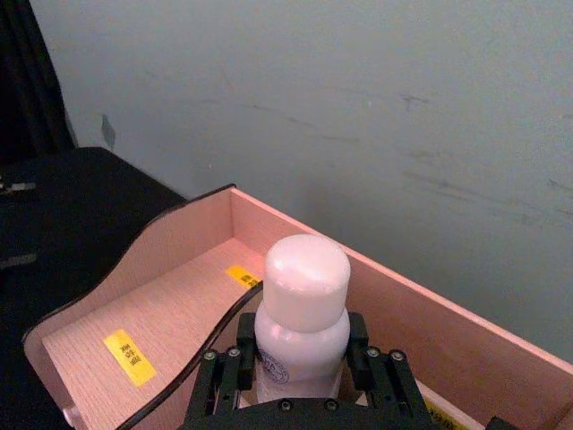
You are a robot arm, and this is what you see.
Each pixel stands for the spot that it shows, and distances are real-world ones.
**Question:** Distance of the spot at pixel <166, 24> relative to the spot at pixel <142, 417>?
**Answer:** They're about 43.3 centimeters apart.

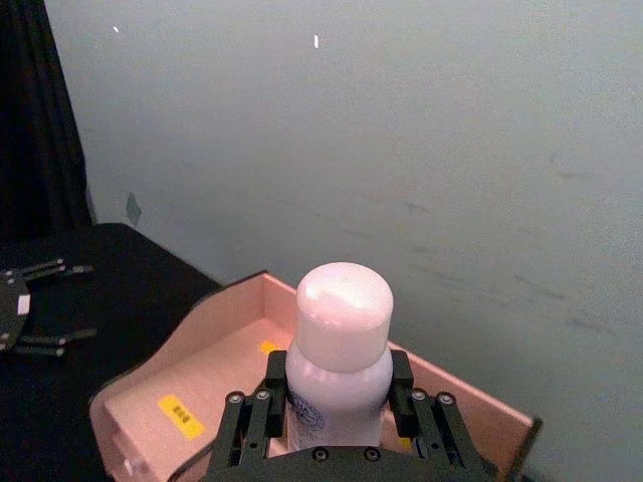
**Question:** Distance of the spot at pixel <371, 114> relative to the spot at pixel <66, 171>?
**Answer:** They're about 78.9 centimeters apart.

